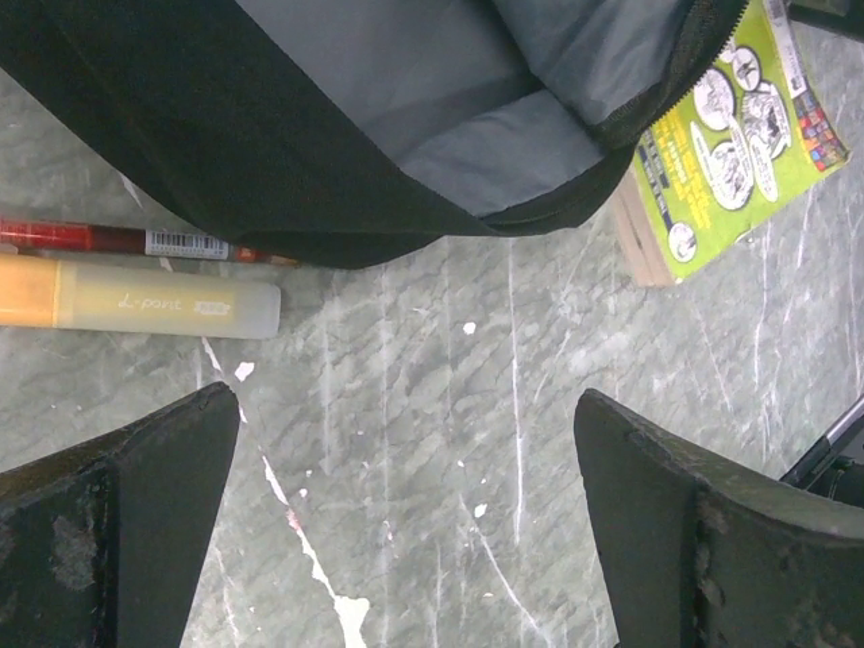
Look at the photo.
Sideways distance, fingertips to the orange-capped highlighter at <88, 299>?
4.4 in to the left
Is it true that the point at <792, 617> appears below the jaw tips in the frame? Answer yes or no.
Yes
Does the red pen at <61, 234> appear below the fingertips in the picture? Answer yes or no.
No
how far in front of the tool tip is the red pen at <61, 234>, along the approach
2.8 in
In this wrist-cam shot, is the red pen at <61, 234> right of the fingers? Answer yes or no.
No
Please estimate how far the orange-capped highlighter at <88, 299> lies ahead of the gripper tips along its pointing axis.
2.0 in
